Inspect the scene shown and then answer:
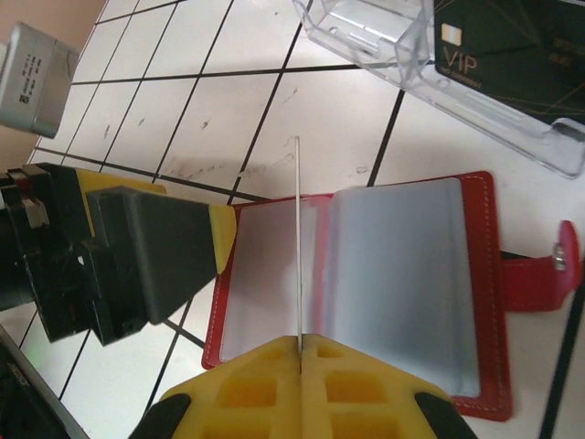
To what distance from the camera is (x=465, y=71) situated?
17.9cm

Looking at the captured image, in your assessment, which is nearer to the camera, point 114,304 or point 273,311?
point 114,304

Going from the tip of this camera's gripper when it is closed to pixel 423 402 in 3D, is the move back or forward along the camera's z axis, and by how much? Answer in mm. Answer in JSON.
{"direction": "back", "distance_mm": 33}

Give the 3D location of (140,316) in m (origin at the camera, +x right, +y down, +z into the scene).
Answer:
(-0.067, 0.041, 0.158)

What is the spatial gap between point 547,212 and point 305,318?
0.12 meters

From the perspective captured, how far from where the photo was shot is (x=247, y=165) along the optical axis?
0.845ft

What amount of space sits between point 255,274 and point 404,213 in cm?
9.6

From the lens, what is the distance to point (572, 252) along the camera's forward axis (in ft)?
0.45

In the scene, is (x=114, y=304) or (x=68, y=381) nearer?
(x=114, y=304)

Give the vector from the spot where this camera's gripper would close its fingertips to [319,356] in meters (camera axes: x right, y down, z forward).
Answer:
(0.004, -0.005, -0.014)

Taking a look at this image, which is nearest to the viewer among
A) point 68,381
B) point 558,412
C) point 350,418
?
point 350,418

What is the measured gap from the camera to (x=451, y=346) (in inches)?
5.96

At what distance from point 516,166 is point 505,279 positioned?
0.172 ft

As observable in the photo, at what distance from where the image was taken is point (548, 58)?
138 mm

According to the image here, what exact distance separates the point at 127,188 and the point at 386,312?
0.13 meters

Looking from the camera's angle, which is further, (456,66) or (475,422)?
(456,66)

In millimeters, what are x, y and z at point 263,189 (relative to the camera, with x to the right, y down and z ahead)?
(-19, -22, 242)

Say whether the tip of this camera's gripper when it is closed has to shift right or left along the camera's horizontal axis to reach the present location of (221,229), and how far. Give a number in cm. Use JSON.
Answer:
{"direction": "left", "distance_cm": 3.6}

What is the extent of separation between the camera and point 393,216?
18.0 cm

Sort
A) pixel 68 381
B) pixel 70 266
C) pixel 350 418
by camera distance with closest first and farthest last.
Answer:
pixel 350 418 < pixel 70 266 < pixel 68 381

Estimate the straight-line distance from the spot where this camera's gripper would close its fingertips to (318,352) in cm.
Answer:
1.4

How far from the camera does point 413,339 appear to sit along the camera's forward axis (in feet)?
0.53

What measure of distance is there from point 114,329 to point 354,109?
0.18 meters

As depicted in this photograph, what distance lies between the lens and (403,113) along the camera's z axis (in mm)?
203

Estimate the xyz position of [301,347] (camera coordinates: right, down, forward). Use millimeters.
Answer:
(2, 28, 82)

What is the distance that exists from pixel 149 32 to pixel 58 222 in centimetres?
34.1

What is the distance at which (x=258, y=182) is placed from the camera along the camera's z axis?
247 millimetres
